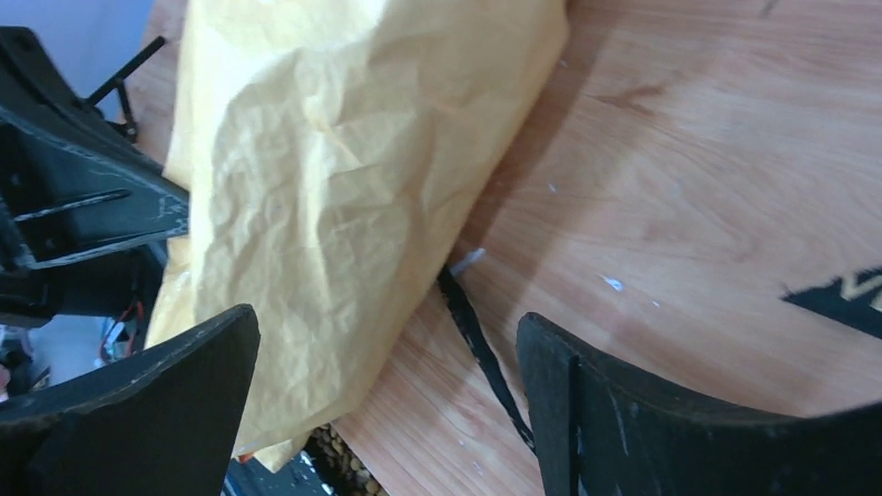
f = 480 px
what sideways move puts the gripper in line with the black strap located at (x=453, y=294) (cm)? 2.8 cm to the right
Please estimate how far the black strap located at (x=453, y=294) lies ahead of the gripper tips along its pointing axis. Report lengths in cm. 4.5 cm
